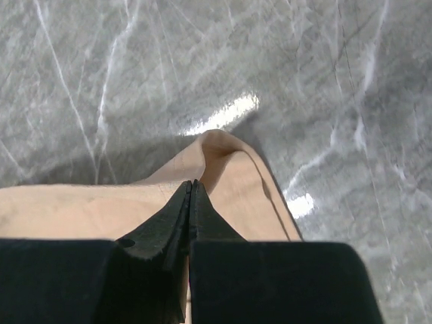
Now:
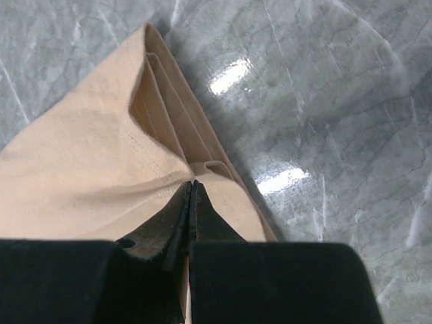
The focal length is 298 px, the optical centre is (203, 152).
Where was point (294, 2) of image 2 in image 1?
[400, 196]
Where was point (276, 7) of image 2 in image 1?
[384, 195]
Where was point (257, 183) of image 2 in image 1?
hidden
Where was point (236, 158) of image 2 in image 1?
hidden
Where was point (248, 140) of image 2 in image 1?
hidden
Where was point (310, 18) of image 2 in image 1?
[412, 209]
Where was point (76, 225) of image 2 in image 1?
hidden
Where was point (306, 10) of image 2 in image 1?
[409, 204]
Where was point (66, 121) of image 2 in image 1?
hidden
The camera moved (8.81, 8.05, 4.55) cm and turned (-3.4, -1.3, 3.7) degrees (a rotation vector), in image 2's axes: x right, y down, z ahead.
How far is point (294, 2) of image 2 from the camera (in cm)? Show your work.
Same point in image 1: (400, 196)
Lens distortion: small
With the camera's turn undone = (400, 196) rotated by (3.4, 1.3, -3.7) degrees = (411, 166)
Disparity in y = 166 − 2 = 164 px
Pixels from centre = 166 − 152 = 14 px
Depth = (focal length × move down − pixels from centre × move ahead) ÷ disparity = (298 × 8.05 − 14 × 4.55) ÷ 164 = (2398.9 − 63.7) ÷ 164 = 2335.2 ÷ 164 = 14.2 cm
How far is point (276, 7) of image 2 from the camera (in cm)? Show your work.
Same point in image 1: (384, 195)
Lens distortion: small
With the camera's turn undone = (384, 195) rotated by (3.4, 1.3, -3.7) degrees = (394, 166)
Disparity in y = 166 − 7 = 159 px
Pixels from centre = 166 − 152 = 14 px
Depth = (focal length × move down − pixels from centre × move ahead) ÷ disparity = (298 × 8.05 − 14 × 4.55) ÷ 159 = (2398.9 − 63.7) ÷ 159 = 2335.2 ÷ 159 = 14.7 cm
